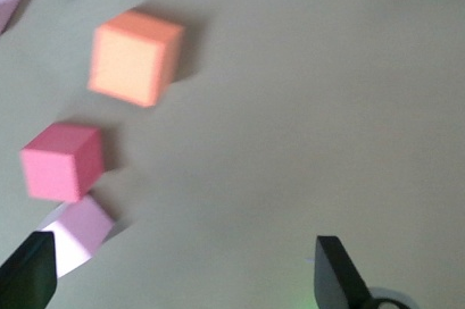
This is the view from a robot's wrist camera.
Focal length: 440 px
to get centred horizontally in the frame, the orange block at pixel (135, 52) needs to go right.
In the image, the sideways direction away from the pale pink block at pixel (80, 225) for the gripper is right.
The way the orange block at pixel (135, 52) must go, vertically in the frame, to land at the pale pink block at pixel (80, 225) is down.
